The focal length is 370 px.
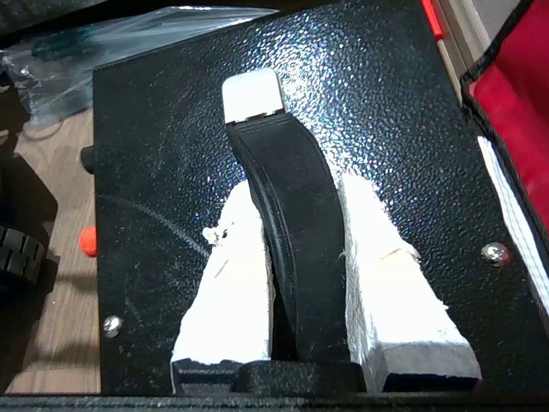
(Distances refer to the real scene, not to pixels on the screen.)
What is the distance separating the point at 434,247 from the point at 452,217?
12 millimetres

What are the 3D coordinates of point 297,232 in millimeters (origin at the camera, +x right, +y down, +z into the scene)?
(6, 8, 109)

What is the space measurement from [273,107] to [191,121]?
1.40 inches

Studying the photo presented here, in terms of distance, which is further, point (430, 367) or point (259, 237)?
point (259, 237)

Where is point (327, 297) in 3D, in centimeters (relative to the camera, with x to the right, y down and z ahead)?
(1.5, 2.6, 10.6)

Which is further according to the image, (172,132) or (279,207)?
(172,132)

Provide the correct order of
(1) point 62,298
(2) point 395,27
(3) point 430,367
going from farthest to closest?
(1) point 62,298
(2) point 395,27
(3) point 430,367

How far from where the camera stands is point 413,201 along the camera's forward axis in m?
0.13

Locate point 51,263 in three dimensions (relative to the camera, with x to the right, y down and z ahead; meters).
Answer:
(-0.317, 0.082, 0.518)

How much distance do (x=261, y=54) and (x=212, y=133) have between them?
3.9cm

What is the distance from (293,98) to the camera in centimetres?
14.5

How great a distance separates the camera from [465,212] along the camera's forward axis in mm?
127

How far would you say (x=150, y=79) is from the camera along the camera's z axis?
0.16 meters

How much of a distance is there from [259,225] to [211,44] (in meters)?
0.10

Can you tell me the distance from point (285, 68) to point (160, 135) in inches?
2.27

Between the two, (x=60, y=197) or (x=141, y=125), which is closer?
(x=141, y=125)

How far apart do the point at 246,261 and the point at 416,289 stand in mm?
41

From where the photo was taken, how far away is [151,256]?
5.55 inches

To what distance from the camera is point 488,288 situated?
12.1 centimetres

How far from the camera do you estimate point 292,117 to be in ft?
0.45

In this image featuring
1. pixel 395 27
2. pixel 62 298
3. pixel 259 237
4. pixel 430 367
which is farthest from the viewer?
pixel 62 298

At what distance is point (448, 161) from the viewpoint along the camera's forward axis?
13.1cm

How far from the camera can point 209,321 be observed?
0.08 meters
